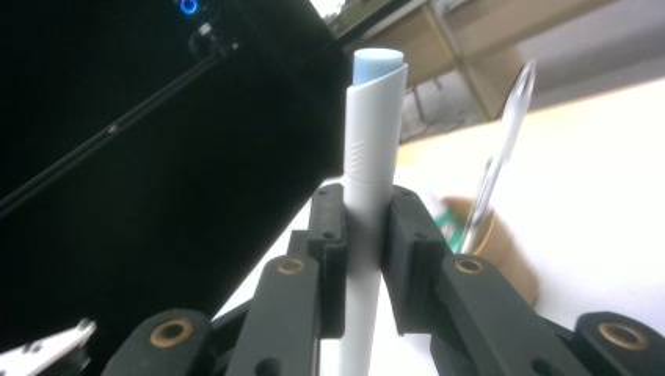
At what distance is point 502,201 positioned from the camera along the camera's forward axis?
319 mm

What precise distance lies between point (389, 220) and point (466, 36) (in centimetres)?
168.1

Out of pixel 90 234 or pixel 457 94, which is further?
pixel 457 94

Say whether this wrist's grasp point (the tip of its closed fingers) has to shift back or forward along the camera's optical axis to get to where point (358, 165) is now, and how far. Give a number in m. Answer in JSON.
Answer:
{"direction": "back", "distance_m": 0.029}

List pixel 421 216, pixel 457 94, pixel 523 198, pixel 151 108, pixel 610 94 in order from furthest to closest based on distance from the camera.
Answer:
1. pixel 457 94
2. pixel 151 108
3. pixel 610 94
4. pixel 523 198
5. pixel 421 216

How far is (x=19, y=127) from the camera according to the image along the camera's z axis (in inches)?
37.67

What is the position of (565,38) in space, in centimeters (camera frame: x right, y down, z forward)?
(134.5, -86.3, 194.9)

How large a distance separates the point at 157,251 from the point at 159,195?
18.7cm

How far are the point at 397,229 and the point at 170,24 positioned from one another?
1.424 meters

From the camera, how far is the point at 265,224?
1341mm

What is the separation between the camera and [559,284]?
0.228m

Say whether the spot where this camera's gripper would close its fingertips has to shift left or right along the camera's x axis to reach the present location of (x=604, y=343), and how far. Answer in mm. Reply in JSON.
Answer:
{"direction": "right", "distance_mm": 34}

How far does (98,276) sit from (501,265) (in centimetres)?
119.3

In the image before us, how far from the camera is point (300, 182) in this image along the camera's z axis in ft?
4.724

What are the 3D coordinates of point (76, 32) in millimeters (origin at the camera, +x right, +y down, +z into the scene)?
(-796, -485, 1052)

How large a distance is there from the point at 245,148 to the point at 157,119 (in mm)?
315

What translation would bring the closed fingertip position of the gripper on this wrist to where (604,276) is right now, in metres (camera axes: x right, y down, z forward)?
(0.163, 0.049, 0.101)

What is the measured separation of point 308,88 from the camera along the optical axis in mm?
1462

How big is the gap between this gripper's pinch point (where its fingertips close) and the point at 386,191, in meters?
0.027

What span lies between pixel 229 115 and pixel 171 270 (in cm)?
59.4

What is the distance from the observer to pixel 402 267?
78mm

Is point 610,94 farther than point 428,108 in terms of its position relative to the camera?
No

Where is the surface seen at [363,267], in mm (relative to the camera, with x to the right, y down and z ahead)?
(8, 22, 93)

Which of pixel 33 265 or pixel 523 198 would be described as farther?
pixel 33 265

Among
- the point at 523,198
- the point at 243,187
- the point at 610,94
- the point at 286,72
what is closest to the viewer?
the point at 523,198

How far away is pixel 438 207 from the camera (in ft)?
0.760

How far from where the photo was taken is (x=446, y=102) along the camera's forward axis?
86.75 inches
